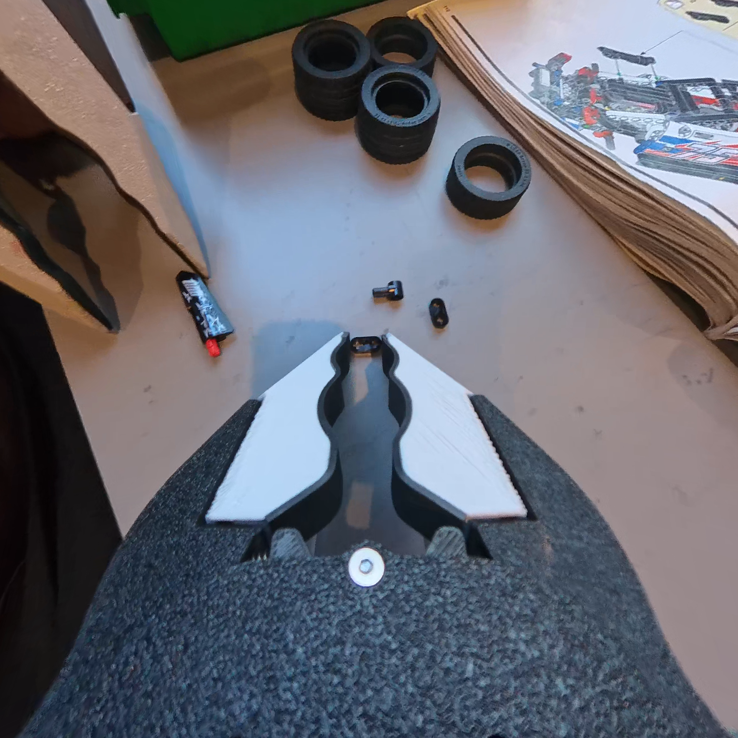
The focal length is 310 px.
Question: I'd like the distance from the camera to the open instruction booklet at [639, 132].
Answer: 16.2 centimeters

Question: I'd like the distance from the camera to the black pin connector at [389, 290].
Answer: 15.5 centimeters

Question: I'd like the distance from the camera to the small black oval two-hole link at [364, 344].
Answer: 15.2 centimeters

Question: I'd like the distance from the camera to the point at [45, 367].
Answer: 23.2 centimeters

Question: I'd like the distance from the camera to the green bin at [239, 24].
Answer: 18.3 centimeters

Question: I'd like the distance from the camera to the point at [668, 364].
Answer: 15.9 centimeters

